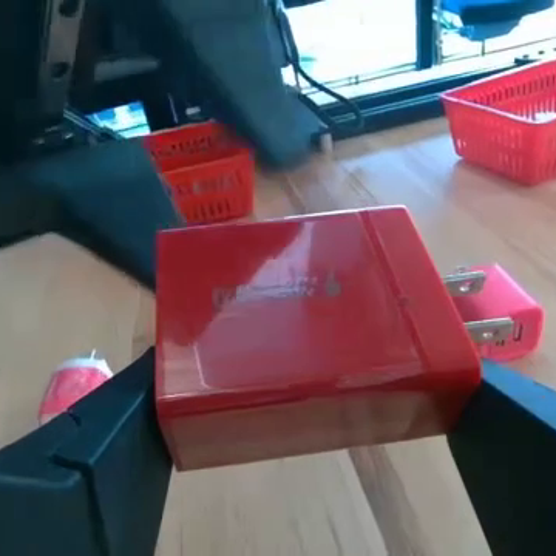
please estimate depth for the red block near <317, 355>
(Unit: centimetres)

8.6

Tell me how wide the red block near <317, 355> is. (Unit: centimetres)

5.4

